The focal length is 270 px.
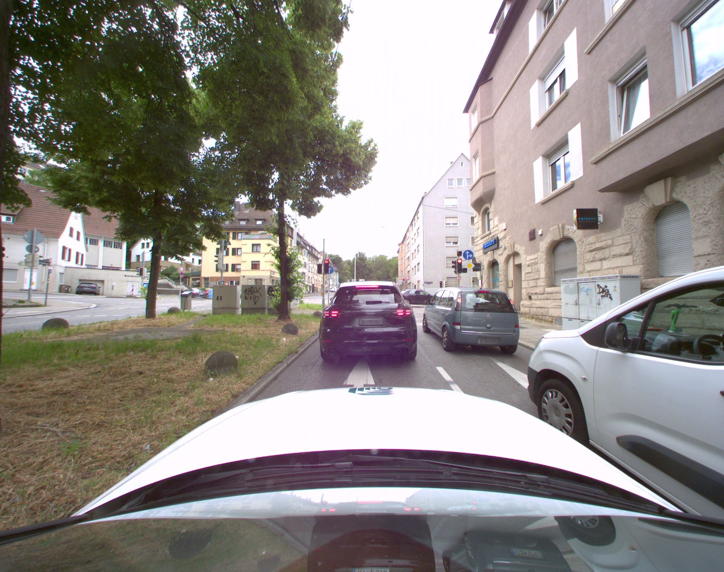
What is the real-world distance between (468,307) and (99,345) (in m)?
7.54

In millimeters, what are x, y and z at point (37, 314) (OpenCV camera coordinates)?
(-15489, 1415, 12733)

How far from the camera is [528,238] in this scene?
466 inches

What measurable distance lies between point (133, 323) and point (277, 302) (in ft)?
15.2

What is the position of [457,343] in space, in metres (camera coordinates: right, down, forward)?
(2.15, 1.37, 6.40)

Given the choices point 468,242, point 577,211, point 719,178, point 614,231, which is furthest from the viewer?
point 468,242

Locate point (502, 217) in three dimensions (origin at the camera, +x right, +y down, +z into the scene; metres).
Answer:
(7.13, -3.45, 14.22)

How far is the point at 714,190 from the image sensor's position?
5.38 metres

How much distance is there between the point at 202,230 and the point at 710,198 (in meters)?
13.7

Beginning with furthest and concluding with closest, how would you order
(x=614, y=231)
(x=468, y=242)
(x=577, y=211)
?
(x=468, y=242) → (x=577, y=211) → (x=614, y=231)

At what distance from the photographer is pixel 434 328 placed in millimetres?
8093

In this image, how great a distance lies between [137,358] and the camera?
4.55m

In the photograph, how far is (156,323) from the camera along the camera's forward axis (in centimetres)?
919

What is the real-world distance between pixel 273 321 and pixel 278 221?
363cm

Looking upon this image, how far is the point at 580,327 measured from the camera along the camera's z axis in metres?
2.54

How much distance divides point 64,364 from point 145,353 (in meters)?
0.98

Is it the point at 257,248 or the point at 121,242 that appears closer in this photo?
the point at 121,242

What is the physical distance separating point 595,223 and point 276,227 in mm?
10311

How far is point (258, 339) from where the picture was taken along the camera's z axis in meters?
6.84

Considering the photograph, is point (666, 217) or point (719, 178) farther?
point (666, 217)

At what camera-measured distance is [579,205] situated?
29.2 feet

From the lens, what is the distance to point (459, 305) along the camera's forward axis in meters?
6.43

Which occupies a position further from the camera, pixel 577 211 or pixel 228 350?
pixel 577 211
